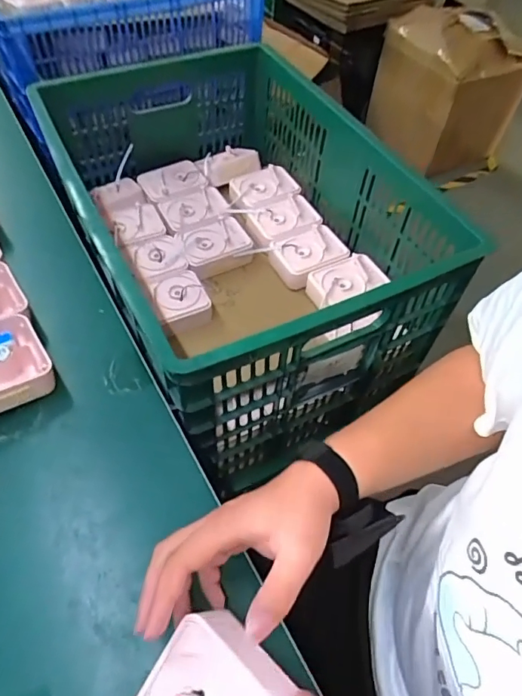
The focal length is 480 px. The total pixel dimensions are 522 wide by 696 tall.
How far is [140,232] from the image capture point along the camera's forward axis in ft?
2.851

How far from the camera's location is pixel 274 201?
0.915 m

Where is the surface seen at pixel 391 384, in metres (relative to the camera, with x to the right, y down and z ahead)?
(0.225, 0.063, 0.827)

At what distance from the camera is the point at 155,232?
2.870 feet

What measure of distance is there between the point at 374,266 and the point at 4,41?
0.906 m

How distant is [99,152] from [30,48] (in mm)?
316

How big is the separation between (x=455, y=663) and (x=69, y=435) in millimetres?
413

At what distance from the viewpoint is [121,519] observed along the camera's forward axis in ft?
1.542

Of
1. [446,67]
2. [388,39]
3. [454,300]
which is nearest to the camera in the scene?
[454,300]

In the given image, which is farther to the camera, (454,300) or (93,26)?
(93,26)

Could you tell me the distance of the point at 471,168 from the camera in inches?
79.96

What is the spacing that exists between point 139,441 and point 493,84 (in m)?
1.968

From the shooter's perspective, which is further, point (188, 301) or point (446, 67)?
point (446, 67)

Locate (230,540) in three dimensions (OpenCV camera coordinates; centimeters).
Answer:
(-2.3, 14.7, 36.5)

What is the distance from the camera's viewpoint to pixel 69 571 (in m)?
0.439

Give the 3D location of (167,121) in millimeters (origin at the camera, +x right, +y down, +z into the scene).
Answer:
(-188, -459, 968)

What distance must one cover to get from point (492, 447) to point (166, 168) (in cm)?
80.5

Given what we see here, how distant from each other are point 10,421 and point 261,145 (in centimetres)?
87.2

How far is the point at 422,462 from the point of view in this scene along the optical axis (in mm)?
453

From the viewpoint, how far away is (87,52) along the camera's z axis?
1062 millimetres

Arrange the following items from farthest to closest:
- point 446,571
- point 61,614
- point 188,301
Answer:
1. point 188,301
2. point 61,614
3. point 446,571

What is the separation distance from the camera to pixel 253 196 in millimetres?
939
